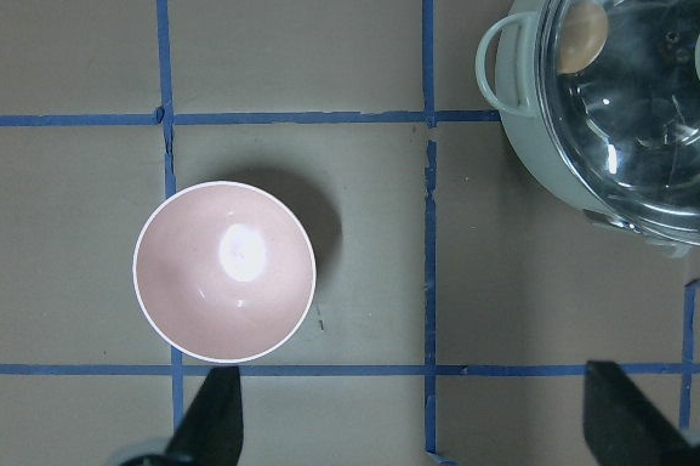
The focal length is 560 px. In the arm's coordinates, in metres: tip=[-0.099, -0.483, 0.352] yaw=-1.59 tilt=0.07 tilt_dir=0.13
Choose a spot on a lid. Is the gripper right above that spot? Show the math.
Lid: pixel (650, 129)
Going straight down, the gripper lands at: (386, 223)
Offset right in the picture ≈ 0.218 m
Offset up in the picture ≈ 0.079 m
Picture right, in the arm's axes = (cos(yaw), sin(yaw)) = (cos(-1.59), sin(-1.59)) = (-0.019, -1.000)
Picture up, in the arm's axes = (-sin(yaw), cos(yaw)) = (1.000, -0.019)
Move = offset right × picture right + offset up × picture up = 0.218 × (-0.019, -1.000) + 0.079 × (1.000, -0.019) = (0.075, -0.220) m
Target = tip + move = (-0.099, -0.483) + (0.075, -0.220) = (-0.024, -0.703) m
Distance to move = √(0.075² + (-0.220)²) = 0.232 m
Lined up (within 0.02 m)? 0.232 ≥ 0.02, so no
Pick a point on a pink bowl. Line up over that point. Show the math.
Pink bowl: pixel (222, 260)
Going straight down, the gripper lands at: (386, 223)
Offset right in the picture ≈ -0.151 m
Offset up in the picture ≈ -0.030 m
Picture right, in the arm's axes = (cos(yaw), sin(yaw)) = (cos(-1.59), sin(-1.59)) = (-0.019, -1.000)
Picture up, in the arm's axes = (-sin(yaw), cos(yaw)) = (1.000, -0.019)
Move = offset right × picture right + offset up × picture up = -0.151 × (-0.019, -1.000) + (-0.030) × (1.000, -0.019) = (-0.027, 0.152) m
Target = tip + move = (-0.099, -0.483) + (-0.027, 0.152) = (-0.126, -0.331) m
Distance to move = √((-0.027)² + 0.152²) = 0.154 m
Lined up already (within 0.02 m)? 0.154 ≥ 0.02, so no
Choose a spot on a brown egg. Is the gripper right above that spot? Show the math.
Brown egg: pixel (586, 23)
Going straight down, the gripper lands at: (386, 223)
Offset right in the picture ≈ 0.154 m
Offset up in the picture ≈ 0.159 m
Picture right, in the arm's axes = (cos(yaw), sin(yaw)) = (cos(-1.59), sin(-1.59)) = (-0.019, -1.000)
Picture up, in the arm's axes = (-sin(yaw), cos(yaw)) = (1.000, -0.019)
Move = offset right × picture right + offset up × picture up = 0.154 × (-0.019, -1.000) + 0.159 × (1.000, -0.019) = (0.156, -0.157) m
Target = tip + move = (-0.099, -0.483) + (0.156, -0.157) = (0.057, -0.640) m
Distance to move = √(0.156² + (-0.157)²) = 0.221 m
Lined up (within 0.02 m)? 0.221 ≥ 0.02, so no
